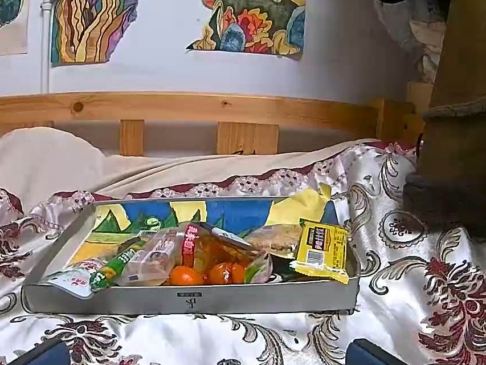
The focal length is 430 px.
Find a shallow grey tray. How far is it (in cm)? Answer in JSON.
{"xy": [318, 295], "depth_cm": 39.5}
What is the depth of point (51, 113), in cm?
76.1
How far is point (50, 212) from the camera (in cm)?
61.1
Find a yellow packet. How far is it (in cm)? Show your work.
Position in the image: (321, 249)
Opposite edges: (298, 245), (346, 255)
Span in pixels = √((346 − 298)² + (255 − 245)²) = 49 px
Physical span ≈ 4.9 cm
Depth = focal length × physical span / span in pixels = 430 × 4.9 / 49 = 43.0 cm
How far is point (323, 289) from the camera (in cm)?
39.2
